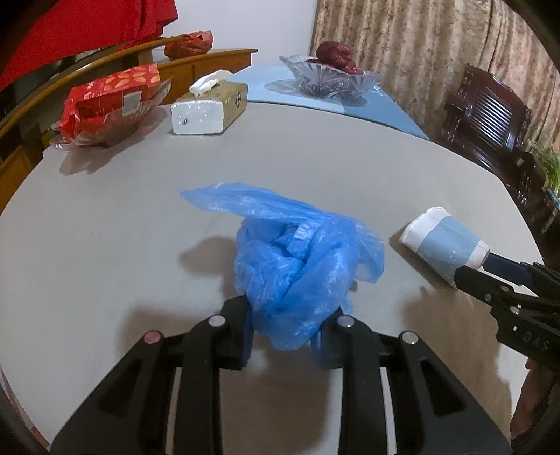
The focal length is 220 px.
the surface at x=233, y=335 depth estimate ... 0.07 metres
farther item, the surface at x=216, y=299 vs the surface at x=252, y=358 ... the surface at x=216, y=299
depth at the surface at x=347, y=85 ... 0.38 metres
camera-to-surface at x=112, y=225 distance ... 0.17 metres
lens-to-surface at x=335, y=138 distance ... 0.29 metres
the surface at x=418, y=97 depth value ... 1.43 metres
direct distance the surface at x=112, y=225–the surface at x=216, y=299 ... 0.14 metres
